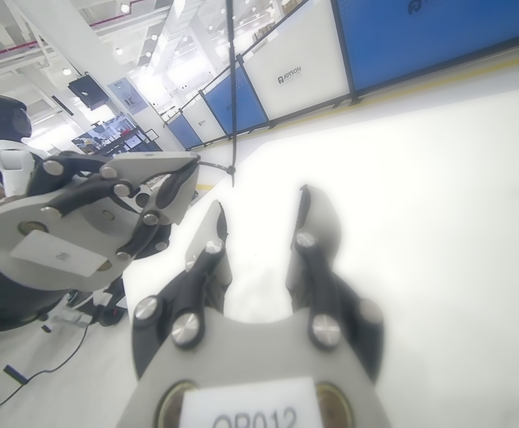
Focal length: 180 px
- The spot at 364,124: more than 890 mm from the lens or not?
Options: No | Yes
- No
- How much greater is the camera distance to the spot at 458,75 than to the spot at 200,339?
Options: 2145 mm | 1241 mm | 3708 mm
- 1241 mm
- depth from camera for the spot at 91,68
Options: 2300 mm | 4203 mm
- 2300 mm
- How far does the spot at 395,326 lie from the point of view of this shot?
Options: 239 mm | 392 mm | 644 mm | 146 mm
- 146 mm
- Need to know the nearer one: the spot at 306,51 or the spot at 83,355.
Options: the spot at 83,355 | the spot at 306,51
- the spot at 83,355
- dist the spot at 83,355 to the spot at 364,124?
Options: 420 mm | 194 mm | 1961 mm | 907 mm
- 1961 mm
